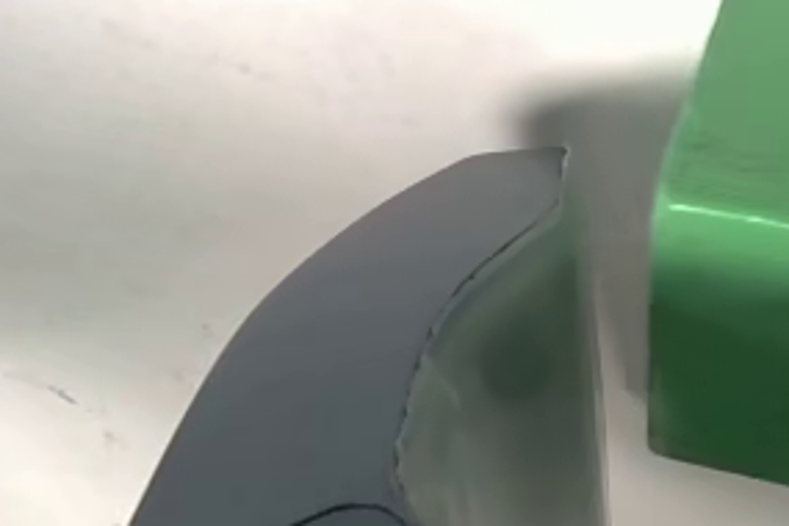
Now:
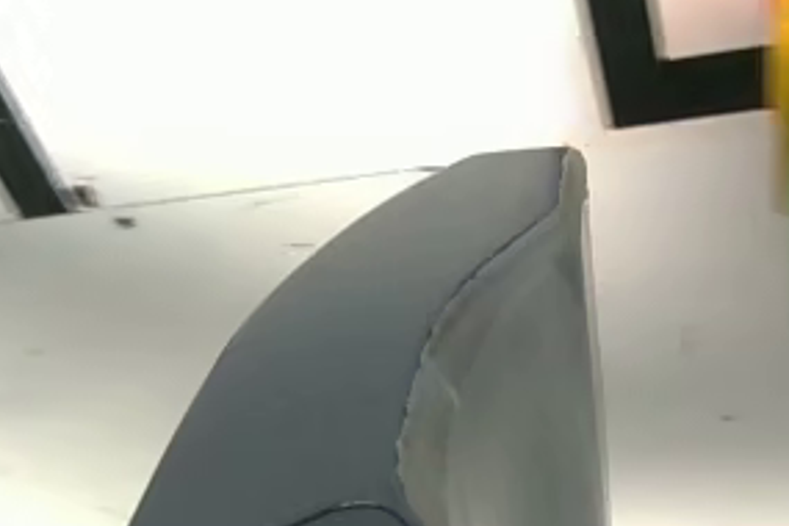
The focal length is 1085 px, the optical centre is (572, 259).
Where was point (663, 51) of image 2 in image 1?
out of view
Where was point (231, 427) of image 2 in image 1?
on the gripper
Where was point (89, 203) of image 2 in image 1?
out of view
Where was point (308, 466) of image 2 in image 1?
on the gripper
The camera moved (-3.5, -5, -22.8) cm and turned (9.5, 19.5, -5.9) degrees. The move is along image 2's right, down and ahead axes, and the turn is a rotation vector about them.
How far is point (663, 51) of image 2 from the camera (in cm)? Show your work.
In image 1: out of view, so can't triangulate
Depth by eye ≈ 28.2 cm
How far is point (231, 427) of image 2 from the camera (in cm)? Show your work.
In image 1: it moves with the camera, so can't triangulate
Depth by eye ≈ 8.6 cm
